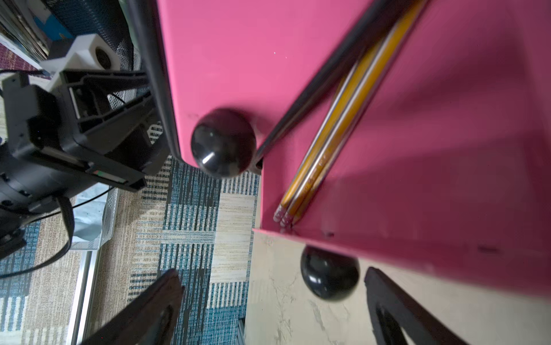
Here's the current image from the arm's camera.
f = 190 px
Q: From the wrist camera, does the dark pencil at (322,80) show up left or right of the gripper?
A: right
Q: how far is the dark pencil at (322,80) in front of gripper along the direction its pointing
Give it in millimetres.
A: 17 mm
